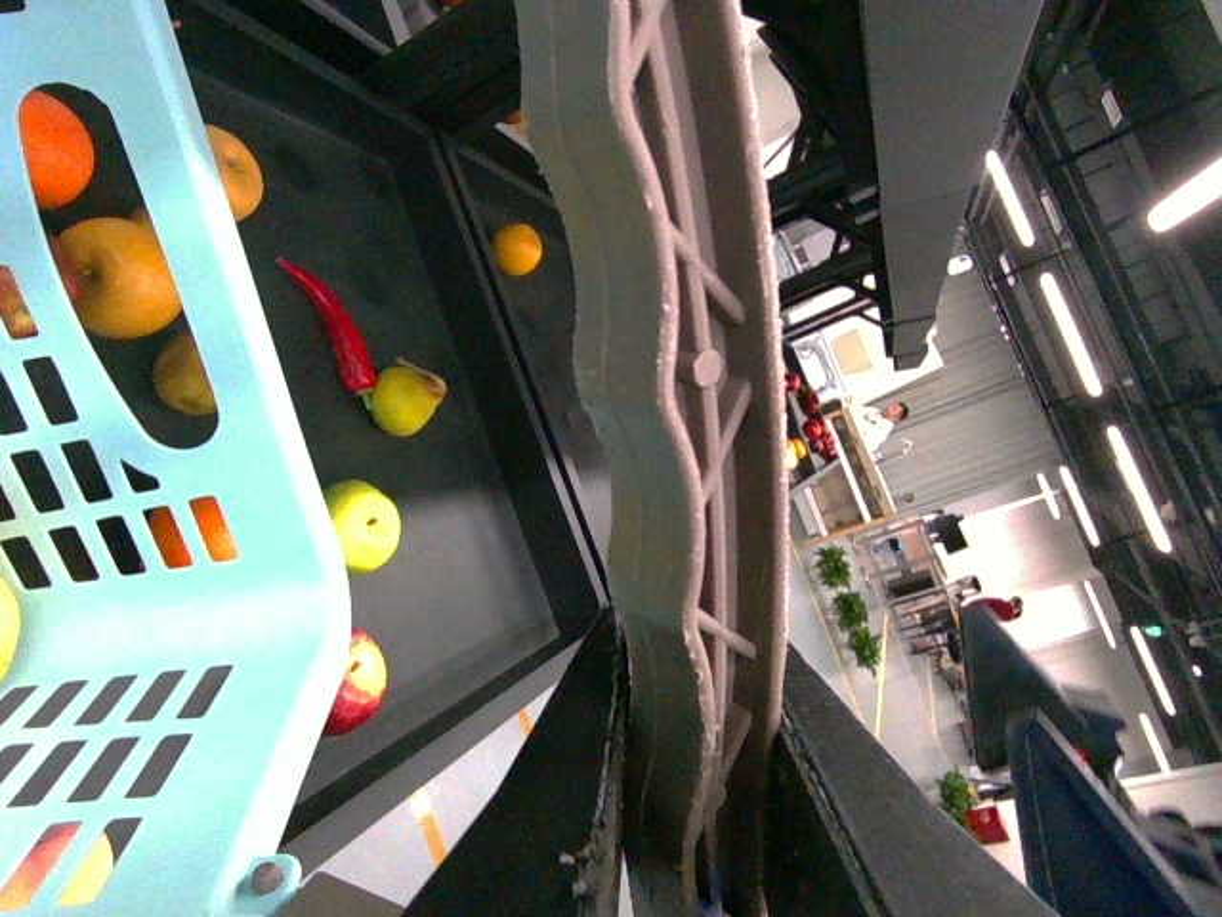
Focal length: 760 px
If the lemon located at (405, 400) were pushed a little toward the right edge of the frame, would it get farther from the centre?
=> No
Imagine arms parked at each side of the frame. Which arm, left or right, would need to stretch less to reach the lemon?
=> Left
